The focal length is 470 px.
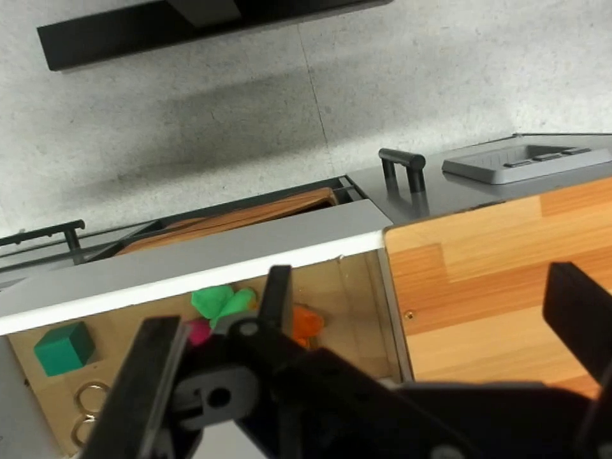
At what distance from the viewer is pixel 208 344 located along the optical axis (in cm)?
12.1

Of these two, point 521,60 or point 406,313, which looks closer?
point 406,313

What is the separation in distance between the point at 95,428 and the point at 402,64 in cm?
83.8

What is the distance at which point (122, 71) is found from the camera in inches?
33.56

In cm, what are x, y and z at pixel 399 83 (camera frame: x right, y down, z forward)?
(16.9, -26.3, 83.6)

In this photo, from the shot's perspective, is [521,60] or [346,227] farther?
[521,60]

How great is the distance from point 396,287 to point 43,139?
80.9cm

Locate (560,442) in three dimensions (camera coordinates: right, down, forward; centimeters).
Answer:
(4.5, 3.8, 7.9)

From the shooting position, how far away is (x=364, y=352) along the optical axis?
426 millimetres

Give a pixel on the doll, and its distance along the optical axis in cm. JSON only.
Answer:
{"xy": [308, 322], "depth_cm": 41.1}

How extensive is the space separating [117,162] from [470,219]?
29.61 inches

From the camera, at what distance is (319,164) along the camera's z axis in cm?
87.8

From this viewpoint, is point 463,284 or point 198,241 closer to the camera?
point 463,284

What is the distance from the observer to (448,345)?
328mm

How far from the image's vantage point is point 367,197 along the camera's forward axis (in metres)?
0.506

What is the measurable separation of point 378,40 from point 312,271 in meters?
0.572

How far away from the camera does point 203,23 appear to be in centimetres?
80.3

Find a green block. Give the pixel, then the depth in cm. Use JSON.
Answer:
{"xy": [64, 349], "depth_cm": 39.7}

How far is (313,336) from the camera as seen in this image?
1.382ft
